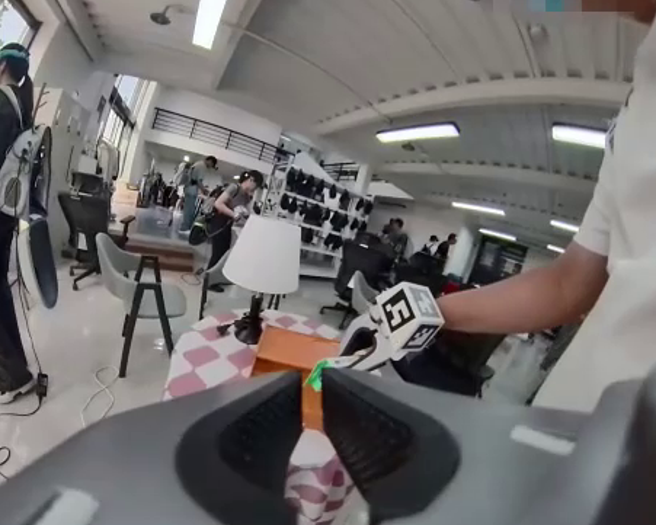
**Question:** how far is the surface at (332, 402) from the surface at (176, 118) in real life
Report lengths in meters. Reply in plain English.
**Answer:** Just about 6.1 metres.

**Question:** Which is at a greater distance from the camera, the surface at (424, 236) or the surface at (205, 378)? Reply in plain English.
**Answer:** The surface at (424, 236), by depth.

**Question:** please estimate depth for the surface at (176, 118)
Report lengths in meters. Reply in plain English.
**Answer:** Approximately 3.8 metres.

**Question:** How far off is the surface at (287, 176) from whoever took this picture? Report lengths in meters. Reply in plain English.
**Answer:** Around 3.1 metres.

